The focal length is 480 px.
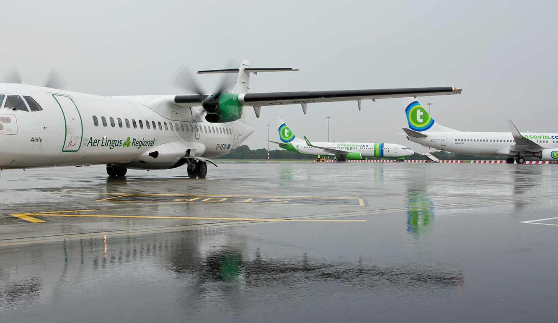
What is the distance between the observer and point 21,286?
4310 mm

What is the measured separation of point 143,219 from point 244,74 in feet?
54.5

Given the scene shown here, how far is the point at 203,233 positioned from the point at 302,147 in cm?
6672

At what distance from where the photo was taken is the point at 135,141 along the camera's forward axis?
63.3ft

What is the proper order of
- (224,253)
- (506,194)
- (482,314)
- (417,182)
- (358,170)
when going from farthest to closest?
(358,170)
(417,182)
(506,194)
(224,253)
(482,314)

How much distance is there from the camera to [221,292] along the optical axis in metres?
4.17

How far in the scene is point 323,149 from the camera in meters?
71.5

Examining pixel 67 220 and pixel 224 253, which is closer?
pixel 224 253

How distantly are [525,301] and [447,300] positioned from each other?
2.09 ft

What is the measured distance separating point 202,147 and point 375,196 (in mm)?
11434

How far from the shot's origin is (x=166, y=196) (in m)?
13.6

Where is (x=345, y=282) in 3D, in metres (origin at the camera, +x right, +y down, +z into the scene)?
(0.64, 1.15, 4.55)

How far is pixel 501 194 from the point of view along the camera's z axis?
14.7 m

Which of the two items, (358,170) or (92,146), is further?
(358,170)

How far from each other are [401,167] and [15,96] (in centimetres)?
3351

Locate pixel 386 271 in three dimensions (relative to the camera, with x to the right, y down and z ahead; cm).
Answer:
(111, 114, 496)

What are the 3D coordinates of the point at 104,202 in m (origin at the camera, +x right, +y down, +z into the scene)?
(-4.31, 1.02, 11.86)

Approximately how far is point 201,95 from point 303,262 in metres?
17.2

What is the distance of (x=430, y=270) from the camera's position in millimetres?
4971

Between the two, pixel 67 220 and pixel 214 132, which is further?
pixel 214 132

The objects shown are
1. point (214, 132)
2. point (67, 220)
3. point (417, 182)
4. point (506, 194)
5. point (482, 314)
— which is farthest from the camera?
point (214, 132)

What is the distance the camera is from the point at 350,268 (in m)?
5.12

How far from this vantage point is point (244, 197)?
527 inches
